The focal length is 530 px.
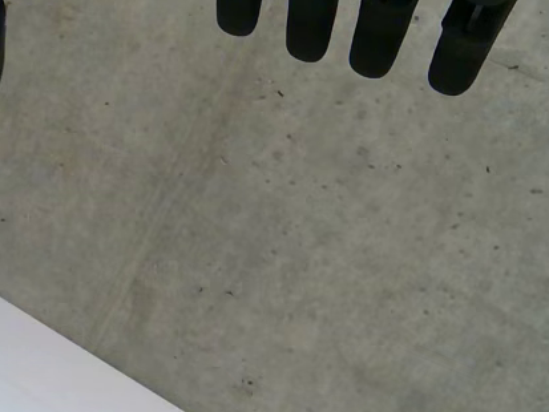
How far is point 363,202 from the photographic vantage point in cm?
66.2

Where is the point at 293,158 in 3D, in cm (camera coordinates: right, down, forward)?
(2.2, -5.9, 67.6)

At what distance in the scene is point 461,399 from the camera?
633 mm

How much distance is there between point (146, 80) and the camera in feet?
2.320

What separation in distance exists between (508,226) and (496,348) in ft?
0.470

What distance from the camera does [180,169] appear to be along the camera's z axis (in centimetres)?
69.4

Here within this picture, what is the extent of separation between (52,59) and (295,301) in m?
0.480

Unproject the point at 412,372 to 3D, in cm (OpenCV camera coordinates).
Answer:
(16.5, 20.1, 64.1)

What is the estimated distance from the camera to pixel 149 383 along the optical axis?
680mm

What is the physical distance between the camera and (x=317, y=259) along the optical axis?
0.665 m

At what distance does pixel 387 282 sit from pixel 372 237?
58 millimetres

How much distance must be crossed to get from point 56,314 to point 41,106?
0.974ft

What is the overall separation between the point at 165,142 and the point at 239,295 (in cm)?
22.7

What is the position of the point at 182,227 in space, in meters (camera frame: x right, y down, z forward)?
(-0.122, 0.029, 0.689)

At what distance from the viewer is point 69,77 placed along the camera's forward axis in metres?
0.722

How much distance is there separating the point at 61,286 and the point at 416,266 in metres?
0.473

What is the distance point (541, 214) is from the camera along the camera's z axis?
637 millimetres

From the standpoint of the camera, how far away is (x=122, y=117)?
2.326 feet
